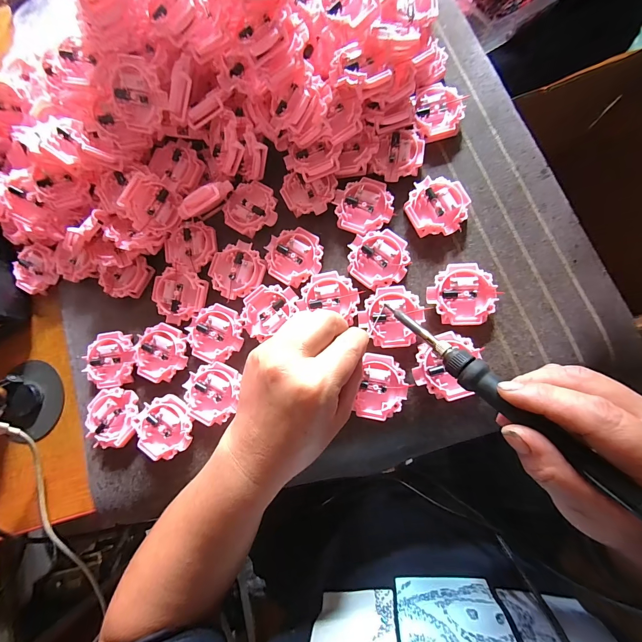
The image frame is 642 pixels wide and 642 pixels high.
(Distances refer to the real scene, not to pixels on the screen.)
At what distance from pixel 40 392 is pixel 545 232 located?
1.689ft

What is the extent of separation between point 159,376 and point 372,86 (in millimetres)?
318

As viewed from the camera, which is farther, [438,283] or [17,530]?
[17,530]

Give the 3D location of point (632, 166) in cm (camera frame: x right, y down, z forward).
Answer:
(58.4, -28.9, 56.7)

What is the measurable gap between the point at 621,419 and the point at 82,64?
0.452 metres

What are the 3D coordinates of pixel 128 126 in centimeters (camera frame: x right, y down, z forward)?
(-17.2, -17.4, 27.0)

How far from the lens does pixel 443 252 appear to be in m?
0.276

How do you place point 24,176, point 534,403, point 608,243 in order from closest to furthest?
point 534,403 < point 24,176 < point 608,243

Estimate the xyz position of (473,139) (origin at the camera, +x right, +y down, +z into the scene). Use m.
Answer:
(0.146, -0.174, 0.290)

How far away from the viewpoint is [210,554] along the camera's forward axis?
229mm

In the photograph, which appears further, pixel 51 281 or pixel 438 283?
pixel 51 281

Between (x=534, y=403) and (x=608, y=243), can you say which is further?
(x=608, y=243)

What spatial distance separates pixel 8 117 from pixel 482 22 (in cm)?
60.2

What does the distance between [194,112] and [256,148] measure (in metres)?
0.058

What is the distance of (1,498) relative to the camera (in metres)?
0.310

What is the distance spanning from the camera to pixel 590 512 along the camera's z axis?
16.7 cm

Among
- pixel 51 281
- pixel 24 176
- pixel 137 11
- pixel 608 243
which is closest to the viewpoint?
pixel 137 11

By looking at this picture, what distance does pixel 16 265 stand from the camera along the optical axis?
32.9 centimetres

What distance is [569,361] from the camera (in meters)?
0.248

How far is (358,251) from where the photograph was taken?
0.273 meters

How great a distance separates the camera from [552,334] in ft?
0.828

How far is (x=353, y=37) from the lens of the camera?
9.84 inches

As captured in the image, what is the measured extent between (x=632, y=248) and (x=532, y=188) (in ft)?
1.836
